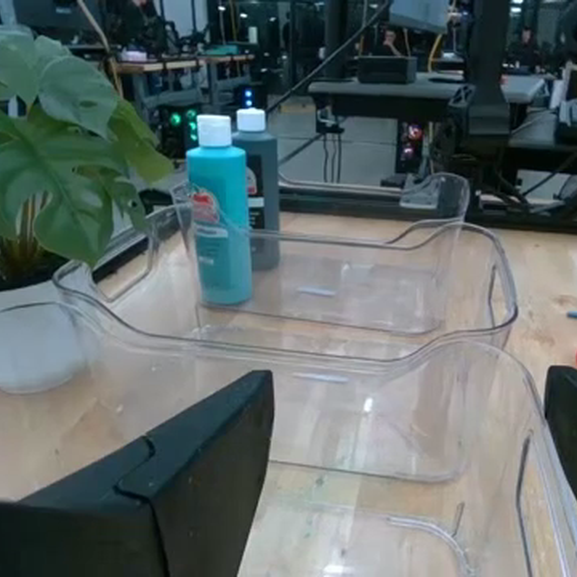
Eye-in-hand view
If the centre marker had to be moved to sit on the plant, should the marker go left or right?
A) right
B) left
B) left
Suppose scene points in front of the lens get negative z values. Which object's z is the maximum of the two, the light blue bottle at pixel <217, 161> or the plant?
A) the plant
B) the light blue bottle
A) the plant
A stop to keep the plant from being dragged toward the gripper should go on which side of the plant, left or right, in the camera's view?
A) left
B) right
B) right
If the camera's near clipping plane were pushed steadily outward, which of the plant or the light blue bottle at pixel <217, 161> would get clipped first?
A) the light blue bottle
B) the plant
B) the plant
